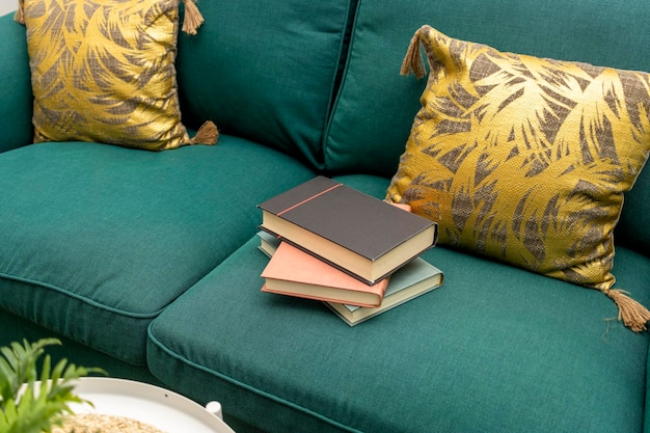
Let's figure out how wide the pillow tassel at (413, 58) is.
~0.03 m
distance from the book cover at (347, 228) to the stack of books at (346, 249)?
~0.05 m
The stack of books at (346, 249), length end to end?
~0.26 m
